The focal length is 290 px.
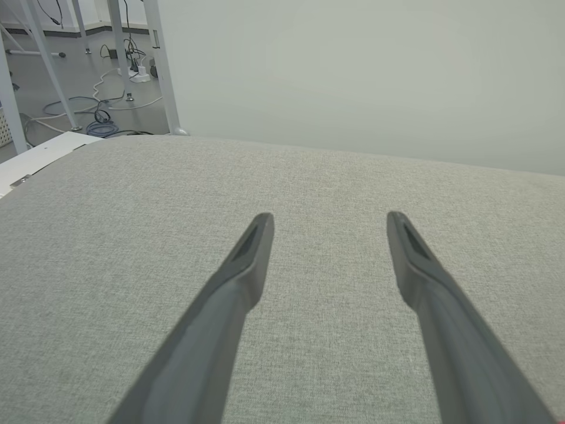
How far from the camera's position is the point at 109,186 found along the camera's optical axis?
1.118ft

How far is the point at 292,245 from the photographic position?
10.50 inches

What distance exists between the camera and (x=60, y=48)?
212.6 centimetres

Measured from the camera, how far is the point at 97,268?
252 mm

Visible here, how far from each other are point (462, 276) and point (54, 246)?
363 mm

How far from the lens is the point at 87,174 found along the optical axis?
36.7 centimetres

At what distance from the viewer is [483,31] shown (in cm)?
46.7

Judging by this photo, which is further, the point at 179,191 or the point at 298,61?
the point at 298,61

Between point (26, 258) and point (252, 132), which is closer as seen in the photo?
point (26, 258)

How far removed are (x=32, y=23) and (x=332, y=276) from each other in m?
1.354

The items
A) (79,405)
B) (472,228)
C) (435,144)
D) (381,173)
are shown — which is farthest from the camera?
(435,144)

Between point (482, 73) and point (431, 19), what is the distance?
15.4cm

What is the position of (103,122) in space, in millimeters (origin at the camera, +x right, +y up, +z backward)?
(-741, 376, -1265)

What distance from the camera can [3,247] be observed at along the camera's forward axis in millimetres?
277

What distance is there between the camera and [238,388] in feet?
0.604

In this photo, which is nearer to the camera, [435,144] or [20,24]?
[435,144]

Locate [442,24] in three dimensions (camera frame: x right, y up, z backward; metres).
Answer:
(0.291, 0.344, -0.474)

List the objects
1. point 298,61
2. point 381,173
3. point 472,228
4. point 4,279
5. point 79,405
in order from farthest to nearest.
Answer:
1. point 298,61
2. point 381,173
3. point 472,228
4. point 4,279
5. point 79,405

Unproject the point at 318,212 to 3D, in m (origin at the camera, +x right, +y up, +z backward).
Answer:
(0.038, -0.001, -0.302)

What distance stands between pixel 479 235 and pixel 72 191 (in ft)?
1.460

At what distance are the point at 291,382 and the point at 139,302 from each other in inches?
4.98

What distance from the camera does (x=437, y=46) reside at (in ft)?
1.635

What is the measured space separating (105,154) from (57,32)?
255.4 cm
